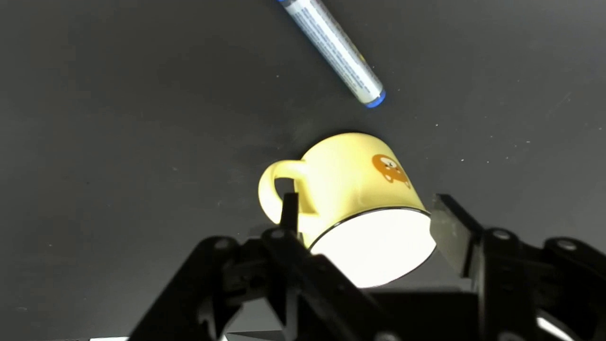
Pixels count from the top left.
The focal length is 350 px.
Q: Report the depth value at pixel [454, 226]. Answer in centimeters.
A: 14.3
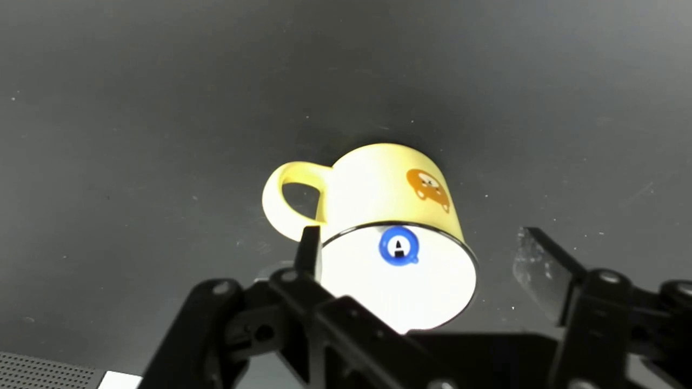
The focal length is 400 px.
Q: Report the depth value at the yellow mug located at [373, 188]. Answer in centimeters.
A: 21.9
